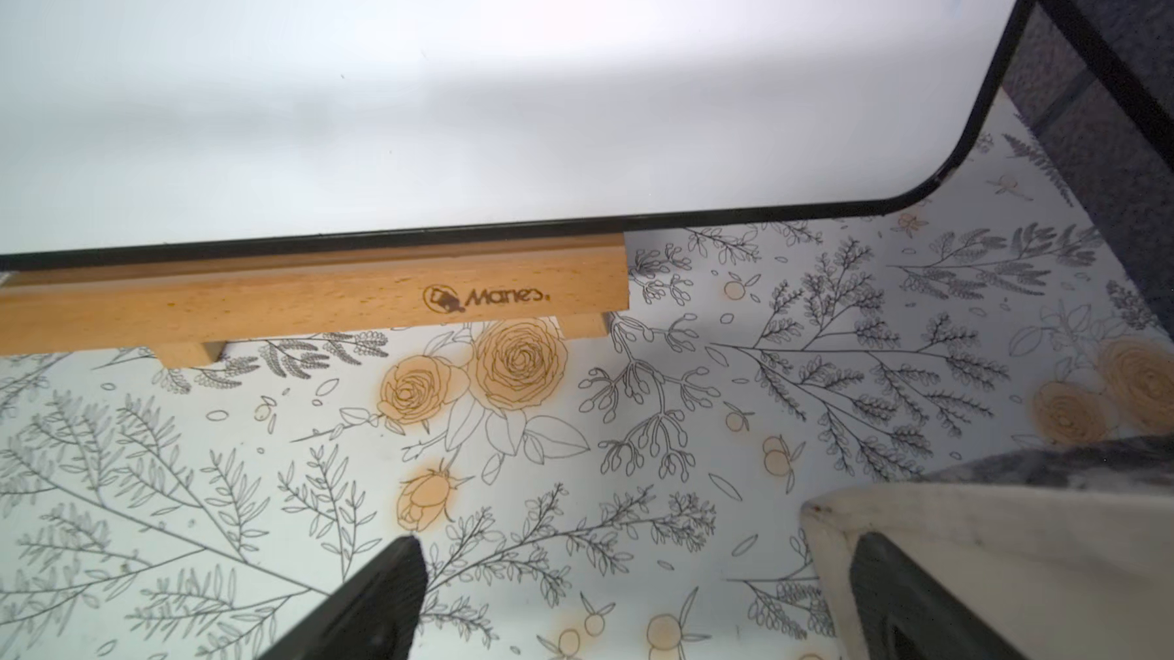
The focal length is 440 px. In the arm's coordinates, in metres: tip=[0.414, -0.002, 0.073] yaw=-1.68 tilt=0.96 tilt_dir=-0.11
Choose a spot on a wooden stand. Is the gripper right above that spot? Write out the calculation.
Wooden stand: pixel (172, 307)
Spot straight below the gripper: (633, 562)
Gap right in the image ~ -0.135 m
Gap up in the image ~ 0.059 m
Image right, in the arm's axes = (cos(yaw), sin(yaw)) = (cos(-1.68), sin(-1.68)) = (-0.109, -0.994)
Image up, in the arm's axes = (-sin(yaw), cos(yaw)) = (0.994, -0.109)
Move = gap right * image right + gap up * image up = -0.135 * (-0.109, -0.994) + 0.059 * (0.994, -0.109) = (0.073, 0.128) m
Target = tip + move = (0.414, -0.002) + (0.073, 0.128) = (0.487, 0.126) m
Length of the move = sqrt(0.073**2 + 0.128**2) = 0.147 m
Lined up (within 0.02 m)? 0.147 >= 0.02, so no
